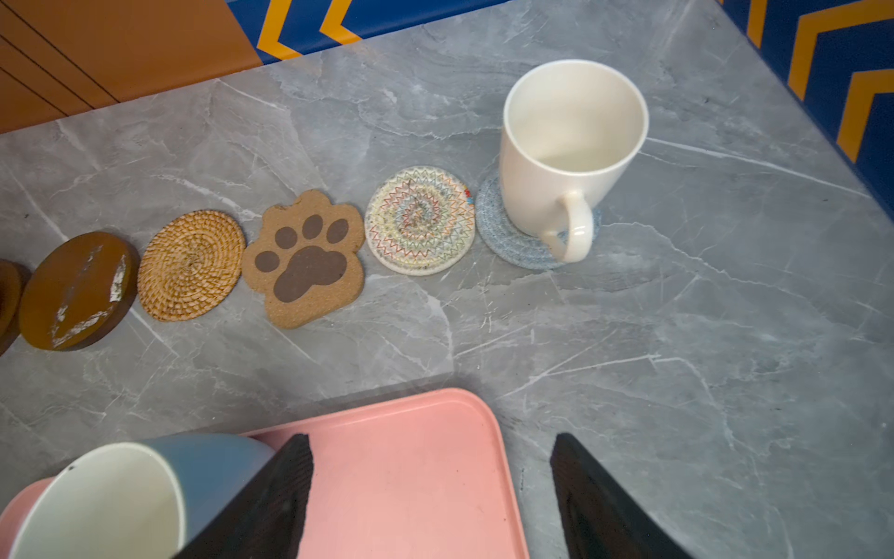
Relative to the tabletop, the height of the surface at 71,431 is zero inches.
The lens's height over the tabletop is ten inches.
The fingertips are six inches off the tabletop.
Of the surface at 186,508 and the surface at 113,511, the surface at 186,508 is higher.
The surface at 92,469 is four inches above the tabletop.
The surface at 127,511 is three inches above the tabletop.
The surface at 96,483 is four inches above the tabletop.
